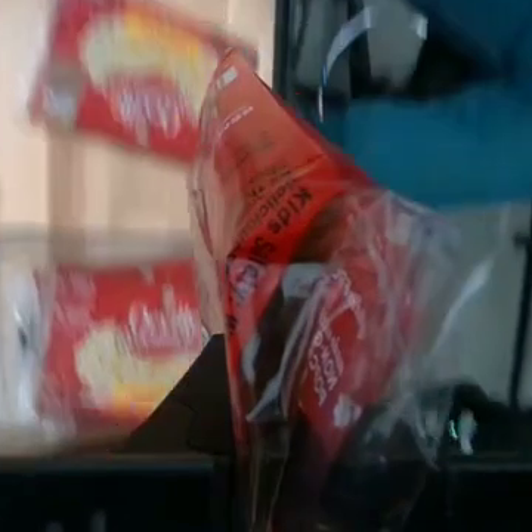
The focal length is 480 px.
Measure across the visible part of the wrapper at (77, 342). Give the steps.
Physical span ≈ 16.2 cm
Opposite edges: (75, 237), (79, 441)
Span in the image = √((79 - 75)² + (441 - 237)²) = 204 px
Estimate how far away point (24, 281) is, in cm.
35.3
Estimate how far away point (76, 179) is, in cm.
35.8
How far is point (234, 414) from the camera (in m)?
0.07
